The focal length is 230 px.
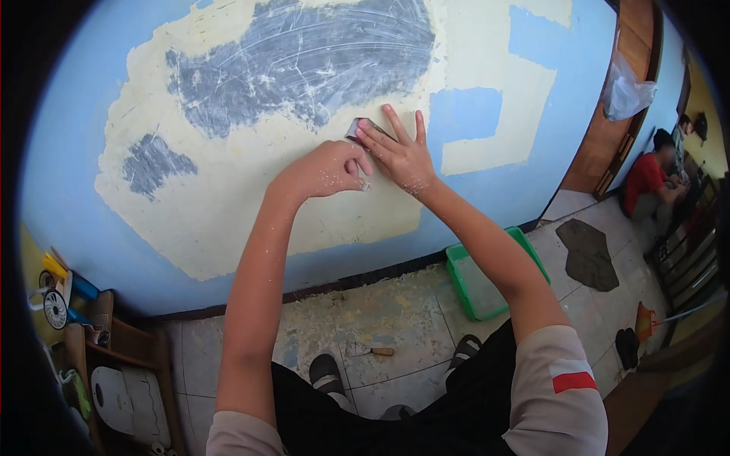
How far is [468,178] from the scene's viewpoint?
1.945ft

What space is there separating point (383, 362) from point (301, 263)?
454mm

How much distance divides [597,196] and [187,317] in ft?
9.309

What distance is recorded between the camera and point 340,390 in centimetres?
65.2

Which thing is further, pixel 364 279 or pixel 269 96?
pixel 364 279

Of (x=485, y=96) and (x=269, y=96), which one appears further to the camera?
(x=485, y=96)

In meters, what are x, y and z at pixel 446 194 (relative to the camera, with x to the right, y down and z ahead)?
(0.122, -0.063, 0.401)

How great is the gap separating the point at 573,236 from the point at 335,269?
52.65 inches

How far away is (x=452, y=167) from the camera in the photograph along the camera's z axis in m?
0.543

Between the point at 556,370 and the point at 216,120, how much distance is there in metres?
0.574

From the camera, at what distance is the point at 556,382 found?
0.141m

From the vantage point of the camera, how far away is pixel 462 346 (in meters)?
0.728

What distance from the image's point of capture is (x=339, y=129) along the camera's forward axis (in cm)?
38.7

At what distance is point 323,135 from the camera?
38.5 centimetres

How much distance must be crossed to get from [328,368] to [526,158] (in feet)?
3.083

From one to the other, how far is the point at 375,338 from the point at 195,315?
844 millimetres

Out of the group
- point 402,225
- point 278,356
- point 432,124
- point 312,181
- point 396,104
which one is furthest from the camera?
point 278,356

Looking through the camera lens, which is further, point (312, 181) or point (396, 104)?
point (396, 104)

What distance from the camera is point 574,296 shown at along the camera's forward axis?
2.607ft

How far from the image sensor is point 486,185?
2.095 ft

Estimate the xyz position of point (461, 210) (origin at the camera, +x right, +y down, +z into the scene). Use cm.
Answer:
(14.0, -3.2, 37.7)

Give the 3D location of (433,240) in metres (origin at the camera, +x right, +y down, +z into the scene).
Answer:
(0.190, 0.038, 0.792)

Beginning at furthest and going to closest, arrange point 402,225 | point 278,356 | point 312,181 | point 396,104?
point 278,356
point 402,225
point 396,104
point 312,181
